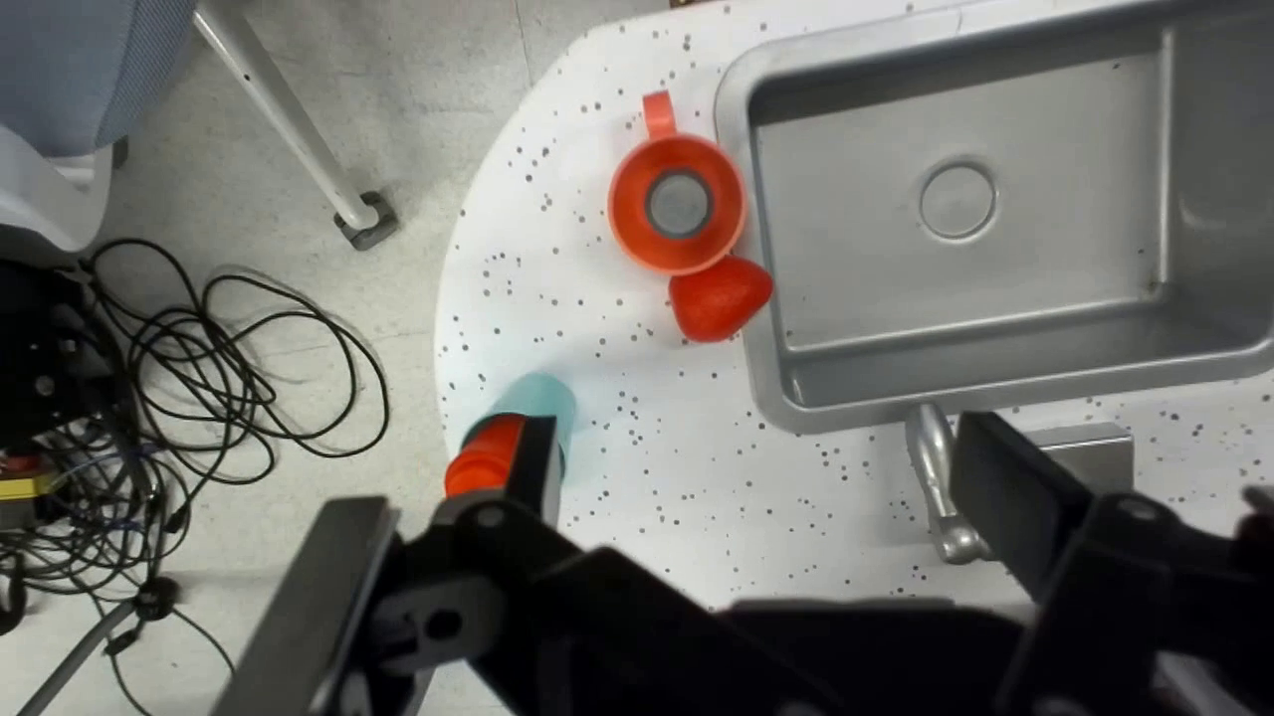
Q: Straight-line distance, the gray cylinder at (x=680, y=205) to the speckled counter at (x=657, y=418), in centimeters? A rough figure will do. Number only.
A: 13
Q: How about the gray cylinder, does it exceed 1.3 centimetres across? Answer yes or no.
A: yes
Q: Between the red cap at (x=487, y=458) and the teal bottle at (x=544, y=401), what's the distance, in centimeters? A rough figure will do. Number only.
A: 7
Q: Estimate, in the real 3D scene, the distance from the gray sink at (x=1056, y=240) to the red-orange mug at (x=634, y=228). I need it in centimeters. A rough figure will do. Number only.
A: 24
